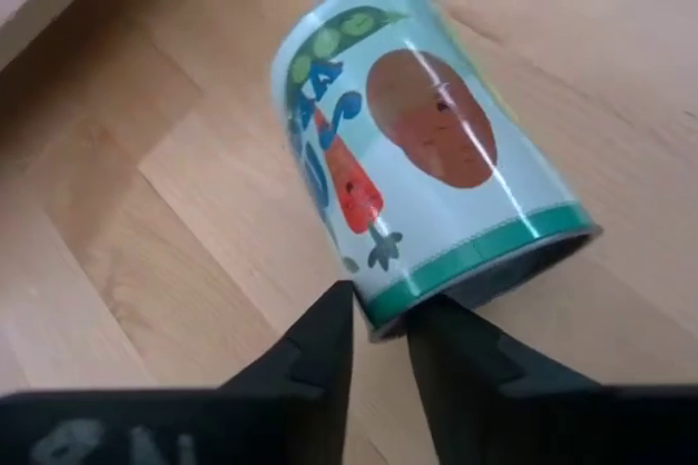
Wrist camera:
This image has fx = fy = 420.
(1) In the gripper frame, how far must I translate up or down so I'm aligned with the green-and-red labelled can seen at 454,215?
Solution: 30 mm up.
(2) Lateral shift needed to align the end effector with the green-and-red labelled can seen at 454,215?
Solution: 11 mm to the right.
(3) For this image, determine the depth of the green-and-red labelled can seen at 454,215.
Solution: Approximately 84 mm.
